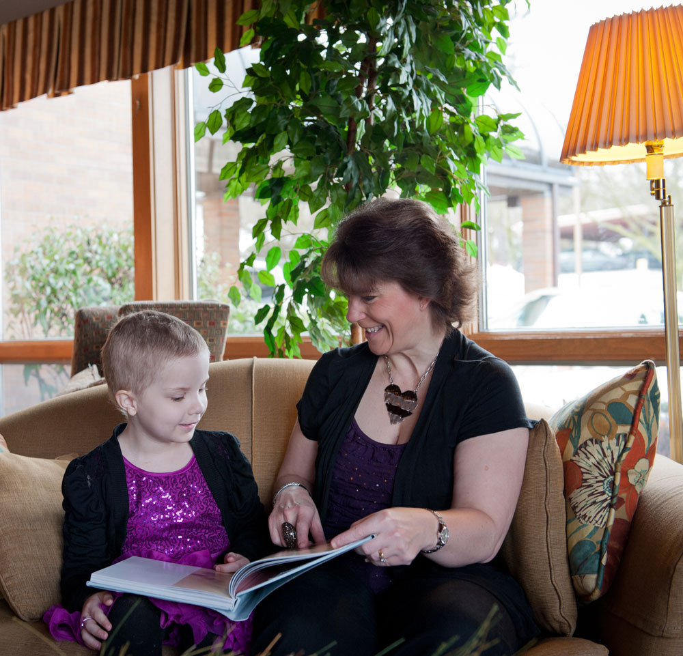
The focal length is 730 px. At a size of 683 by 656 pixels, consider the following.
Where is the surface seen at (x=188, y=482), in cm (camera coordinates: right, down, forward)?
(-32, 32, 151)

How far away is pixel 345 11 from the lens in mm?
2053

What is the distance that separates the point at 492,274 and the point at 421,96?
999 millimetres

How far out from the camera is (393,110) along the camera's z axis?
2.01 m

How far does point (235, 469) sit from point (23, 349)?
10.2ft

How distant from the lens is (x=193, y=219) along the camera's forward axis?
3703mm

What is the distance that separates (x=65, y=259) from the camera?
166 inches

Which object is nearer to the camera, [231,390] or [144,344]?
[144,344]

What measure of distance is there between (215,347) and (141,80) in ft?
6.20

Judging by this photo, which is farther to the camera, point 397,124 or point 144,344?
point 397,124

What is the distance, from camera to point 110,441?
152cm

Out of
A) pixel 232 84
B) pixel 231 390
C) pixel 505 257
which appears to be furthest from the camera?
pixel 232 84

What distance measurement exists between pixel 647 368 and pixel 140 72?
2840 millimetres

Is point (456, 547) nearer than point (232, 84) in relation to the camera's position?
Yes

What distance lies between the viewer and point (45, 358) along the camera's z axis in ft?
13.5

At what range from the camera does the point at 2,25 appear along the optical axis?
4.04 meters

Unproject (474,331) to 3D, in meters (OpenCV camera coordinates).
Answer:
(0.51, 0.01, 2.79)

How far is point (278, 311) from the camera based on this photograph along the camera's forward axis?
2324mm

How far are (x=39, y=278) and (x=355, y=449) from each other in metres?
3.35

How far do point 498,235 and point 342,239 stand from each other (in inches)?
53.5

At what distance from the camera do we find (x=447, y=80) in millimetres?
2066

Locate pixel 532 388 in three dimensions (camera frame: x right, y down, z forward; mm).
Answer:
(710, 226, 2723)

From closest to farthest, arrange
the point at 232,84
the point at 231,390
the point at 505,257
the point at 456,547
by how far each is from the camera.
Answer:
the point at 456,547
the point at 231,390
the point at 505,257
the point at 232,84
